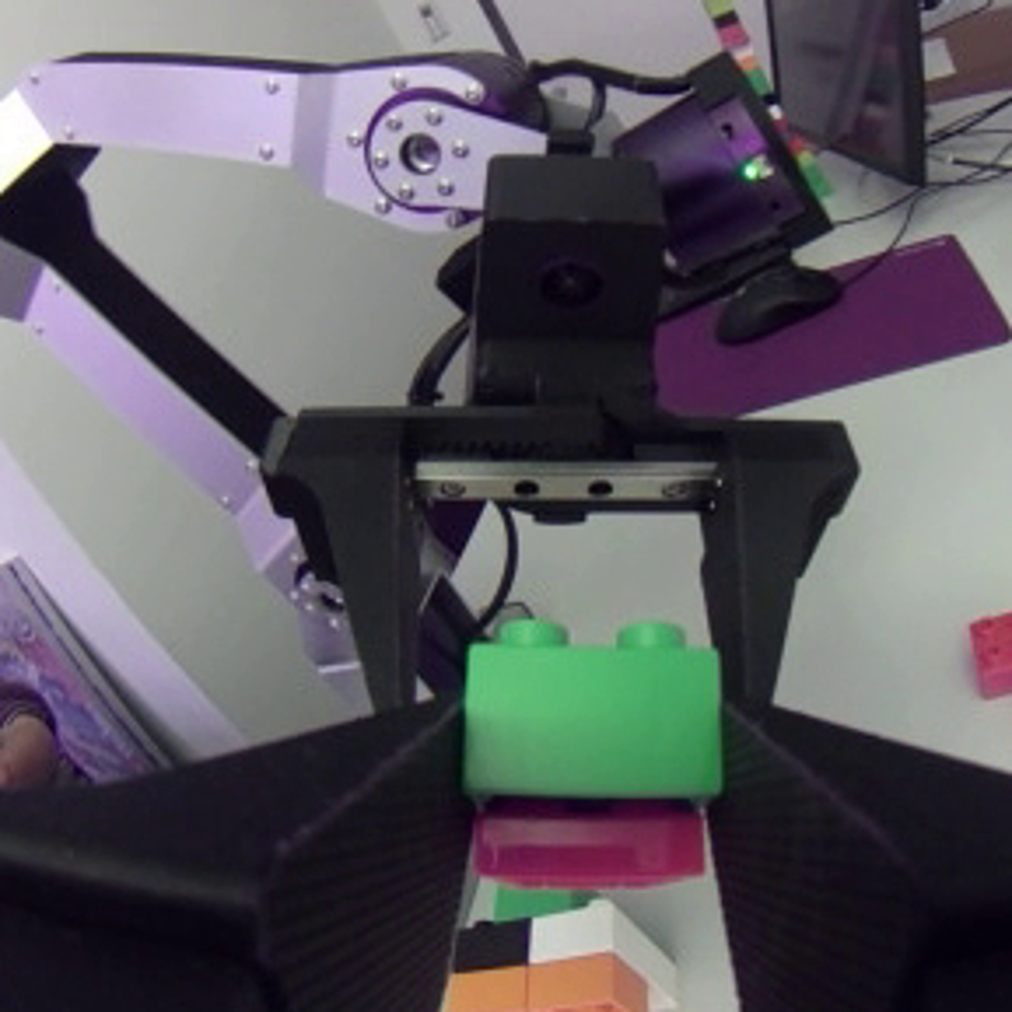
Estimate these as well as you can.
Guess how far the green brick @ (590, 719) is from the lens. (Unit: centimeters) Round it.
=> About 10 cm.
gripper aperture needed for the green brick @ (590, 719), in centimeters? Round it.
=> About 2 cm.
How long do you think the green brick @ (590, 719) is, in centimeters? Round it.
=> About 3 cm.
